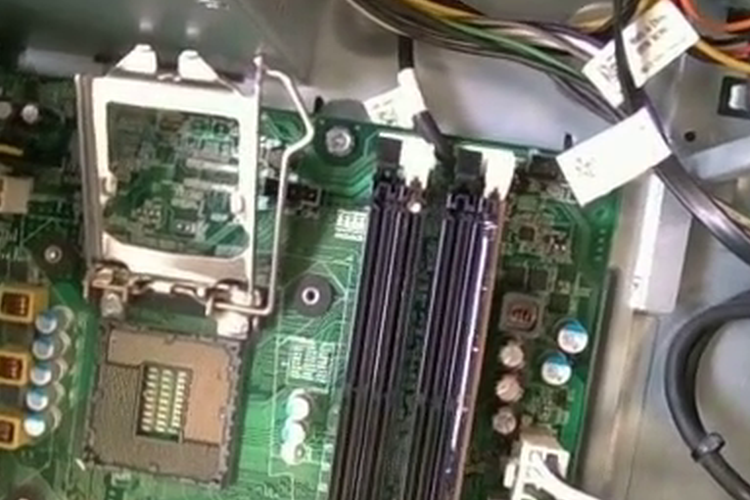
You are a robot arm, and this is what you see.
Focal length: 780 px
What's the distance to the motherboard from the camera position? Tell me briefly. Close to 21.9 centimetres.
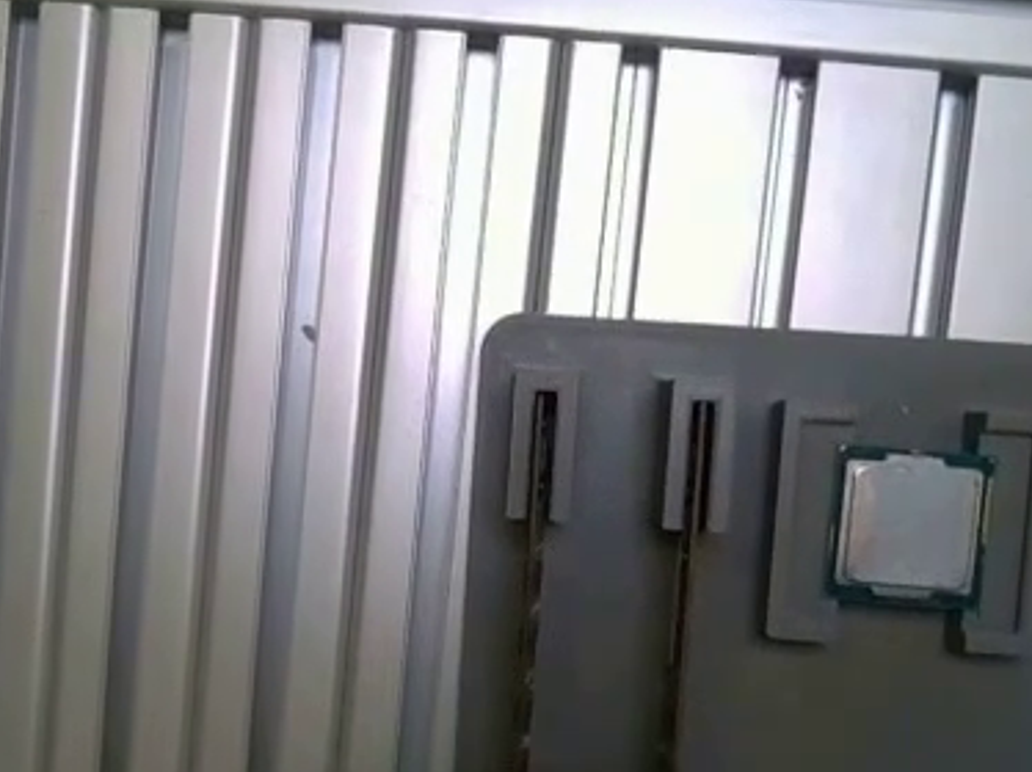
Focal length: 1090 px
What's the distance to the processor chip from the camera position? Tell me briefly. Close to 25.6 centimetres.
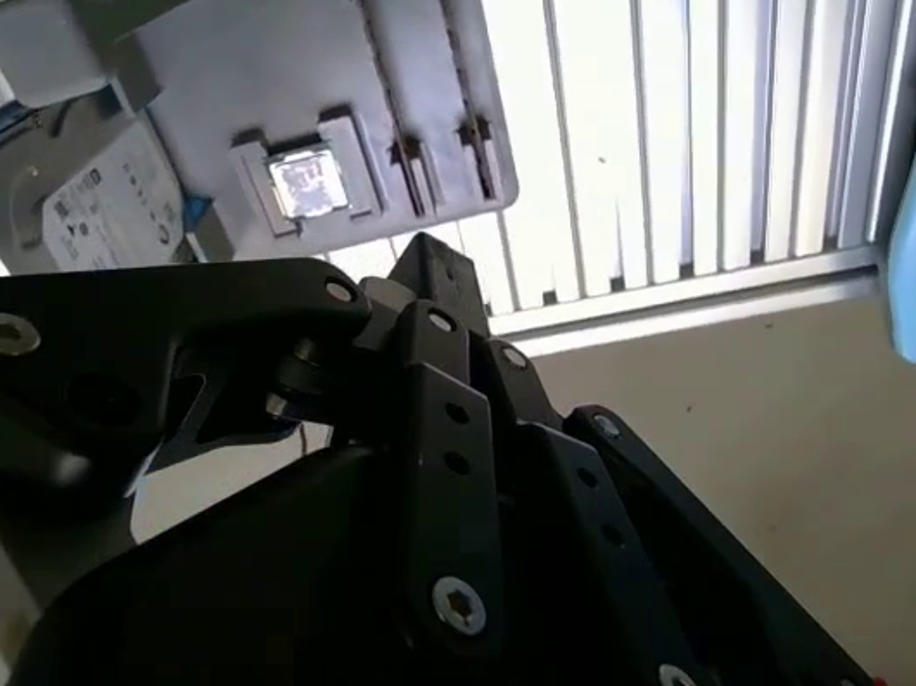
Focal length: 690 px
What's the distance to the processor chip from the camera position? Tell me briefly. Close to 34.6 centimetres.
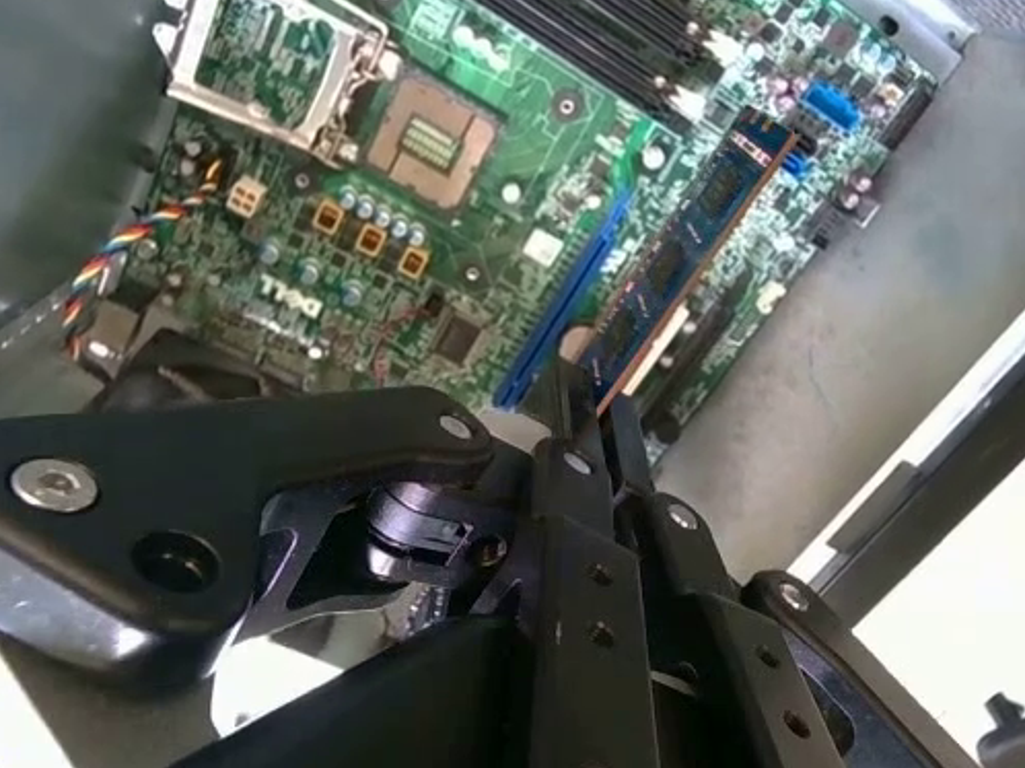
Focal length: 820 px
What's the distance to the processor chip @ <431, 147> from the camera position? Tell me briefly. Close to 31.0 centimetres.
